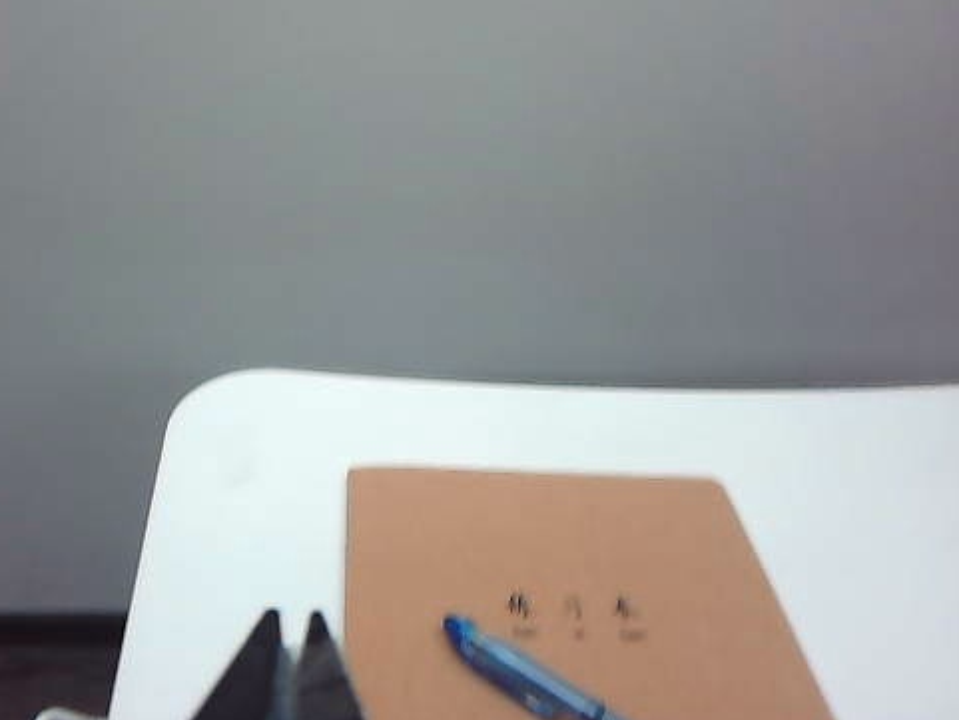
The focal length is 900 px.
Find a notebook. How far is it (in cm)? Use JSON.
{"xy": [629, 581], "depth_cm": 38.3}
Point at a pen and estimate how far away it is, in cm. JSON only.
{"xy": [527, 681], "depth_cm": 33.1}
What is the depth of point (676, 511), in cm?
42.0
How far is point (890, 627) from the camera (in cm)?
36.9
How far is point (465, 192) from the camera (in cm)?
81.8
